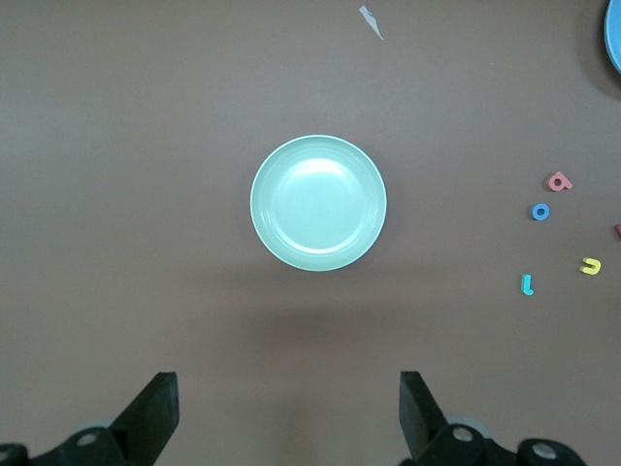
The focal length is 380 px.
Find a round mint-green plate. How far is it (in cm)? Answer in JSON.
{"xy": [317, 194], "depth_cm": 56.3}
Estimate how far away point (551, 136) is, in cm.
54.4
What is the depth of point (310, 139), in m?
0.53
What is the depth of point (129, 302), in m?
0.60
